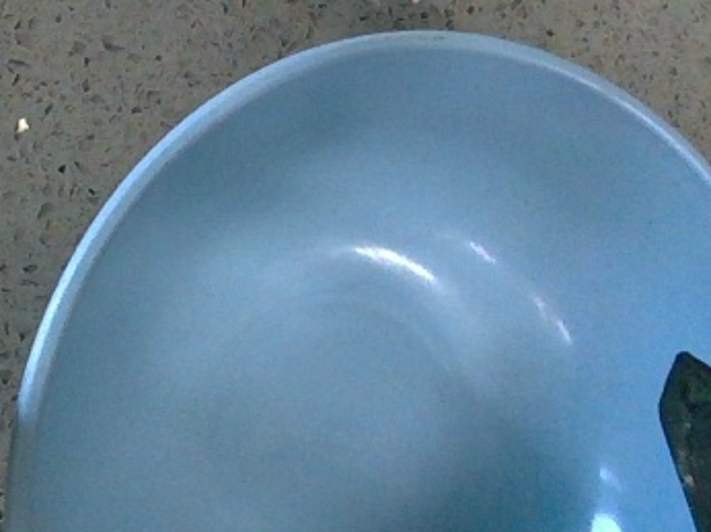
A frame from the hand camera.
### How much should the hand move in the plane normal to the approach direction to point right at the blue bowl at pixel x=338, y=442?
Right 0.9 centimetres, down 4.4 centimetres.

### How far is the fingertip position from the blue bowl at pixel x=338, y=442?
About 5.6 centimetres.

